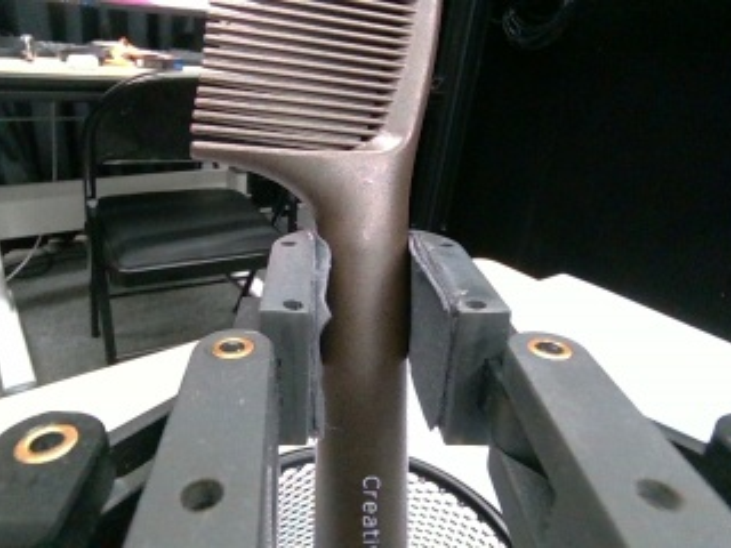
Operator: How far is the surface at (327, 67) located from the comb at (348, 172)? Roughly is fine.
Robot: 25 millimeters
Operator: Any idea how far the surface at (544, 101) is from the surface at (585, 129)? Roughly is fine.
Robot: 136 millimeters
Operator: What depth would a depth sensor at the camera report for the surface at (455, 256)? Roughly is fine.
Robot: 100 millimeters
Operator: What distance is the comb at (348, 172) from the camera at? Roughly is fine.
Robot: 103 millimeters
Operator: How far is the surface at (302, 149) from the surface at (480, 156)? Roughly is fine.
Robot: 1388 millimeters
